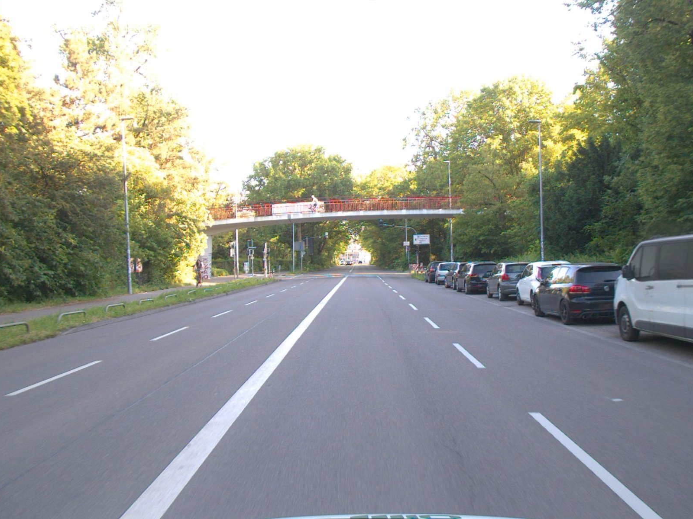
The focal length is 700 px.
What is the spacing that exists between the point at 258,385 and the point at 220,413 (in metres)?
1.63

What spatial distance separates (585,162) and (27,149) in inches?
1069

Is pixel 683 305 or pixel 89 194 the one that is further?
pixel 89 194

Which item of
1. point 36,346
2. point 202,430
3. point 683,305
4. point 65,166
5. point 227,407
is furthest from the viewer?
point 65,166

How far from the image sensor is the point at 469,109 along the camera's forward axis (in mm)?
76018

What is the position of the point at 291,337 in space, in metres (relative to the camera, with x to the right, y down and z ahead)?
(-1.09, 1.47, 13.97)

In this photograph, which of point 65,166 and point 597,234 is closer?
point 65,166

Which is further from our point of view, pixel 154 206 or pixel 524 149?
pixel 524 149

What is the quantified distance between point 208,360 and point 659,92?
15733 mm

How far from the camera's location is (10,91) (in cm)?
1916

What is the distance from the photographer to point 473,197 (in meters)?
54.0

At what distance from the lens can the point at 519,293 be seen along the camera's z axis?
2460cm

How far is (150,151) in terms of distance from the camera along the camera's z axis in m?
52.5

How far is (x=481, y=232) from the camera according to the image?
53817 mm

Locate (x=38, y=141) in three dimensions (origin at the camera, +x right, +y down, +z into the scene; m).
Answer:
(-9.86, -3.61, 22.73)

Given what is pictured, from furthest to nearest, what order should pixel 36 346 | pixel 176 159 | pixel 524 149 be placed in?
pixel 524 149 → pixel 176 159 → pixel 36 346

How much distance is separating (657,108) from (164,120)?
39793 millimetres

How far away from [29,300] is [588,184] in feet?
81.9

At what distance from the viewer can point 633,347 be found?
12.5m

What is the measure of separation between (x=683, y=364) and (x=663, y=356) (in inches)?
38.3

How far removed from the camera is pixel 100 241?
98.9ft

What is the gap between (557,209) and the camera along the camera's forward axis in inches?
1448

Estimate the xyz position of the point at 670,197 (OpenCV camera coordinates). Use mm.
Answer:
(9415, -1716, 20021)
